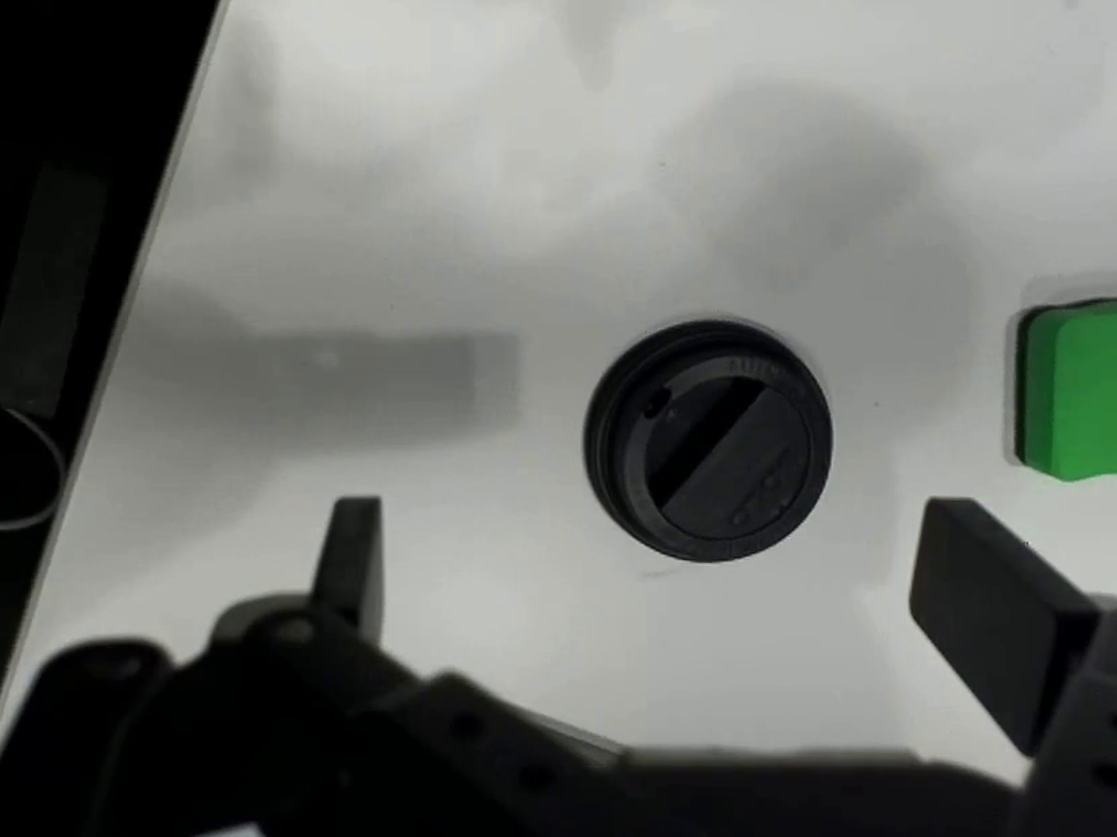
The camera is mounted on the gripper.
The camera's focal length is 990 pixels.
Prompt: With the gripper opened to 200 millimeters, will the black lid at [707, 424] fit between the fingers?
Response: yes

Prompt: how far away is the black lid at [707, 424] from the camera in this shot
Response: 30.1 centimeters

